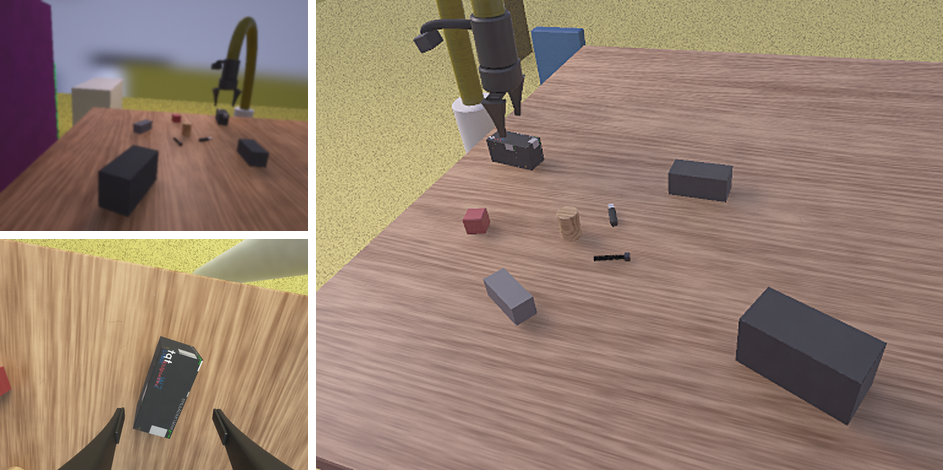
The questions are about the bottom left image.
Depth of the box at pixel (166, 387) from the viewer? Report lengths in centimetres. ~17.4 centimetres
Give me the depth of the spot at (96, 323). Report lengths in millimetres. ~203 millimetres
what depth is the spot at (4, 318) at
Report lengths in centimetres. ~20.2 centimetres
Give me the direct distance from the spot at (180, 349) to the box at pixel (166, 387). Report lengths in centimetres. ~3.7 centimetres
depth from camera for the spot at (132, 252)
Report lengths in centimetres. ~88.0 centimetres
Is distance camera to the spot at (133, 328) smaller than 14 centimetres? no
